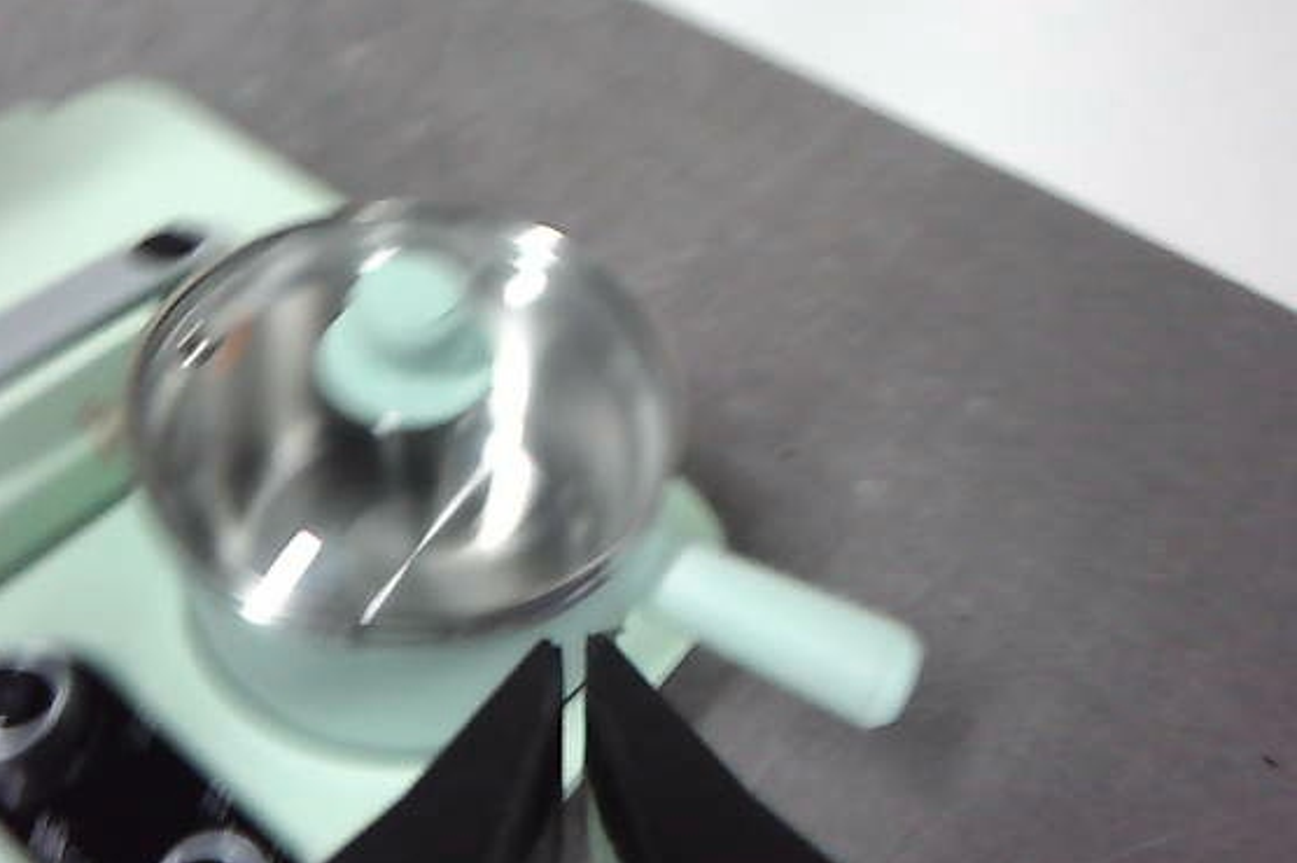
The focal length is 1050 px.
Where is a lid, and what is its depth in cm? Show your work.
Location: (402, 411)
Opposite edges: (131, 421), (672, 421)
Size in pixels = 672 - 131 = 541 px
Physical size ≈ 15.1 cm
Depth = focal length · physical size / size in pixels = 1050 · 15.1 / 541 = 29.3 cm
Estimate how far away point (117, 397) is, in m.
0.36
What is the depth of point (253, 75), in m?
0.63
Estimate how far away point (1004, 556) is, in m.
0.47
